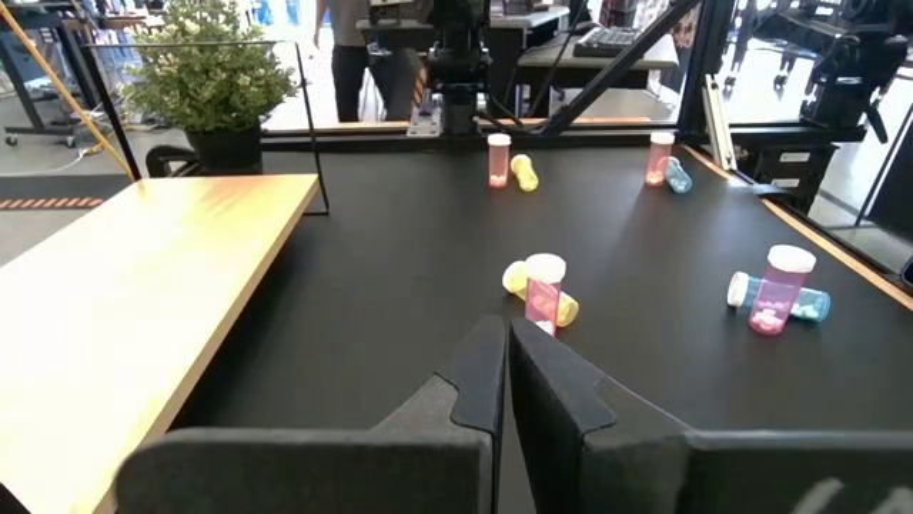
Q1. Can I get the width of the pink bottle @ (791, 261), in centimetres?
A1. 2.3 centimetres

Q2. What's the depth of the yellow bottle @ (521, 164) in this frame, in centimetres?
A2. 58.0 centimetres

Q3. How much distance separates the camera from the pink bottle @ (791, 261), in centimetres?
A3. 31.0 centimetres

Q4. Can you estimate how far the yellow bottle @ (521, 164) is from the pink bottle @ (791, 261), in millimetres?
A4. 331 millimetres

